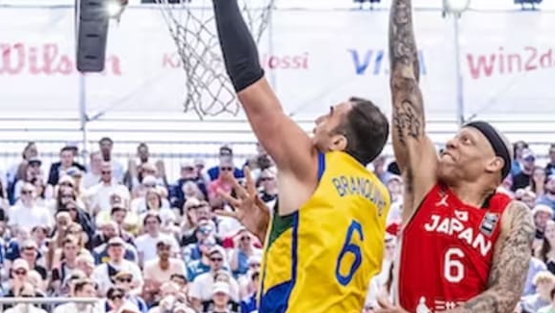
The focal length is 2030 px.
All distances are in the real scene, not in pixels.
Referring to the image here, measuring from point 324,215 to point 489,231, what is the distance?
0.78 m

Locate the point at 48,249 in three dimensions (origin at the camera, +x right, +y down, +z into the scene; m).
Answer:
(-2.45, 1.00, 21.69)

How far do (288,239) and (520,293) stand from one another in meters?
1.04

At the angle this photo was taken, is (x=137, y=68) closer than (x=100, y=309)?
No

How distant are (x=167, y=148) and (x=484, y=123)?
22120 millimetres

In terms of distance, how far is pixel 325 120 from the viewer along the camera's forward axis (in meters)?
8.30

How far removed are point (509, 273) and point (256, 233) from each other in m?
1.18

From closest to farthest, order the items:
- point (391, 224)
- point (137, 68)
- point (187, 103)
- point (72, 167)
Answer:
1. point (187, 103)
2. point (391, 224)
3. point (72, 167)
4. point (137, 68)

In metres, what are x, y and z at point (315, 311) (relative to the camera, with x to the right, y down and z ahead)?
(0.15, 0.61, 8.02)

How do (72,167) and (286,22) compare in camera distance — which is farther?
(286,22)

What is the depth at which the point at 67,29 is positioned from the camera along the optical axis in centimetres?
2985

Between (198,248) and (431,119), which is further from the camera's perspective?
(431,119)

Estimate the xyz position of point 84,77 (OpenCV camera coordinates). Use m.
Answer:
(-2.88, -1.17, 30.28)

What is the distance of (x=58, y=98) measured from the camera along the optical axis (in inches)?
1191

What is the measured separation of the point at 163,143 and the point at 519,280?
22343 mm

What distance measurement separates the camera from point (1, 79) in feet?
98.1

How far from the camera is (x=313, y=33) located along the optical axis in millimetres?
30496

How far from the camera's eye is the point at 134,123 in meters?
30.6

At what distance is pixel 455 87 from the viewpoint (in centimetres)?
3088

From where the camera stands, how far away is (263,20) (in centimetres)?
1952

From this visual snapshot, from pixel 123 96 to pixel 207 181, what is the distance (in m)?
4.56

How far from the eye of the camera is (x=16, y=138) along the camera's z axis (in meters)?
30.2

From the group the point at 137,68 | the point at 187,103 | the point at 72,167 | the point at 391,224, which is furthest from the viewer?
the point at 137,68
